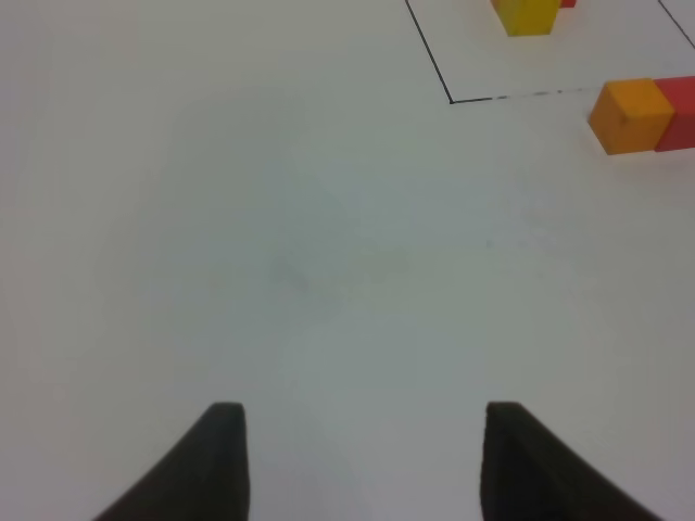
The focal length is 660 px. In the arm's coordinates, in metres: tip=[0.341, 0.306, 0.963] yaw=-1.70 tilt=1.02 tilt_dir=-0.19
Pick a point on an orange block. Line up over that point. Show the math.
Orange block: at (631, 118)
Where the gripper would land: below the image
Error right in the image ≈ 0.227 m
Error up in the image ≈ 0.325 m
Image right, in the arm's axes = (cos(yaw), sin(yaw)) = (cos(-1.70), sin(-1.70)) = (-0.129, -0.992)
Image up, in the arm's axes = (-sin(yaw), cos(yaw)) = (0.992, -0.129)
Move = error right · image right + error up · image up = 0.227 · (-0.129, -0.992) + 0.325 · (0.992, -0.129) = (0.293, -0.267) m
New position = tip + move = (0.341, 0.306) + (0.293, -0.267) = (0.634, 0.039) m
Distance to move = √(0.293² + (-0.267)²) = 0.396 m
Lined up before moving (within 0.02 m)? 0.396 ≥ 0.02, so no
